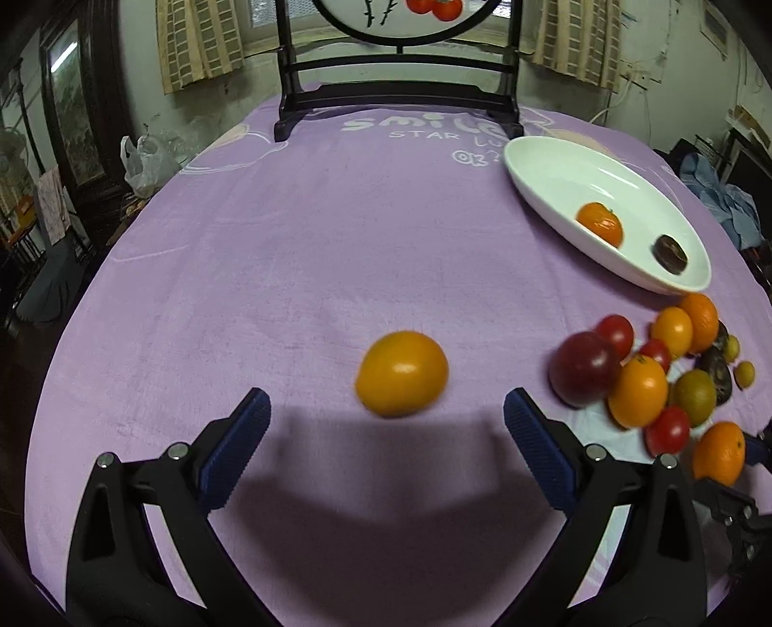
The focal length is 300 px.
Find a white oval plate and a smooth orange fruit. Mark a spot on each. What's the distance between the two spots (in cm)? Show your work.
White oval plate: pixel (558, 175), depth ≈ 27.3 cm
Smooth orange fruit: pixel (403, 371), depth ≈ 11.7 cm
Difference in the image plane ≈ 25.9 cm
Depth difference = 27.3 − 11.7 = 15.6 cm
Distance = √(difference in the image plane² + depth difference²) = √(25.9² + 15.6²) = 30.2 cm
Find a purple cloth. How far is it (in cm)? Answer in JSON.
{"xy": [271, 262], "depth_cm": 19.1}
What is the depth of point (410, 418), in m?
0.131
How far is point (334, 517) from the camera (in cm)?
10.3
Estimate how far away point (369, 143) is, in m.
0.306
